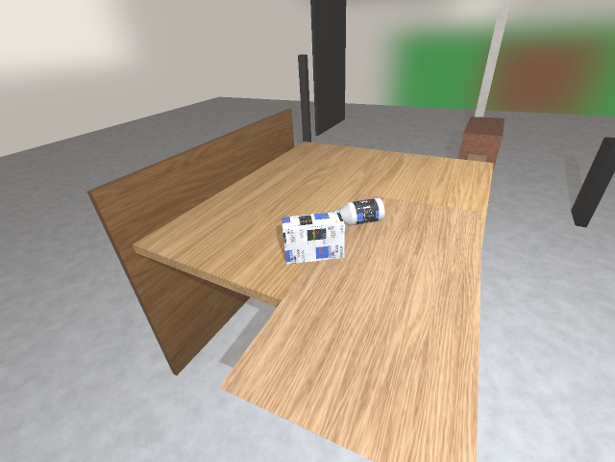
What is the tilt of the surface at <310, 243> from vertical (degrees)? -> 0
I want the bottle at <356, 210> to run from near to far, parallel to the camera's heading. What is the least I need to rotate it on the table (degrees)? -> 79
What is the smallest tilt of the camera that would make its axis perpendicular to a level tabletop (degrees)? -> 57
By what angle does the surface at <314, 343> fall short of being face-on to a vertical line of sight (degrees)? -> 0
